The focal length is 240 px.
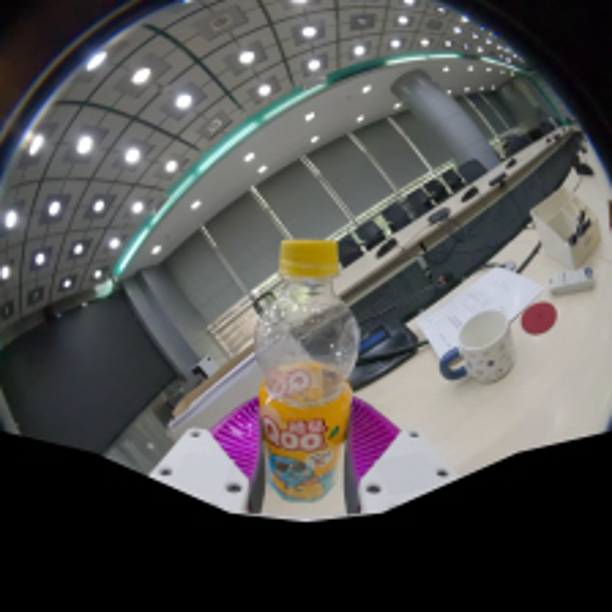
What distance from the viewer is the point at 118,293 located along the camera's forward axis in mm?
3425

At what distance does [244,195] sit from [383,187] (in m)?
3.157

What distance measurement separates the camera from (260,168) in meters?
3.933

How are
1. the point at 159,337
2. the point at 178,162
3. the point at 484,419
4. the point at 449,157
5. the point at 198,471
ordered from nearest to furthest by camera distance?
1. the point at 198,471
2. the point at 484,419
3. the point at 178,162
4. the point at 159,337
5. the point at 449,157

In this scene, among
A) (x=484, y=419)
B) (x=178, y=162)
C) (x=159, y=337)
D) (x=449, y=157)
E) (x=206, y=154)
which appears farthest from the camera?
(x=449, y=157)

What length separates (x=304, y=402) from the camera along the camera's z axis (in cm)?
10.6

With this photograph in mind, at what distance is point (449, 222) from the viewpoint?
4.598 feet

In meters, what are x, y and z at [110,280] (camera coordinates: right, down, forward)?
(-3.588, -0.461, 3.229)

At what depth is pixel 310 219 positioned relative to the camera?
16.058 ft

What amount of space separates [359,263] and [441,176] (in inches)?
190.43

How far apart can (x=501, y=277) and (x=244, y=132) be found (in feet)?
11.413

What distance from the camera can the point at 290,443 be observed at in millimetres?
111

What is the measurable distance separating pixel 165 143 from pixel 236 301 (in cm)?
375.9

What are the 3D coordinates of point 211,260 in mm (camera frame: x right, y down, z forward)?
(-2082, -975, 4916)

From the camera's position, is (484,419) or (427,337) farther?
(427,337)

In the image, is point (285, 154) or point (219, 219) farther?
point (219, 219)

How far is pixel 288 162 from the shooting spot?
4498mm

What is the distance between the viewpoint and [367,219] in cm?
493.7

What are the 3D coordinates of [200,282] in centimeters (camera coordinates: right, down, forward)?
(-236.6, -50.3, 498.4)

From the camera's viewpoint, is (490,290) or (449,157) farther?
(449,157)

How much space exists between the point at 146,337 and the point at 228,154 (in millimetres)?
3391

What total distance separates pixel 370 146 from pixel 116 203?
5.326 m

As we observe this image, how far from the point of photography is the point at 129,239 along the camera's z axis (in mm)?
2854
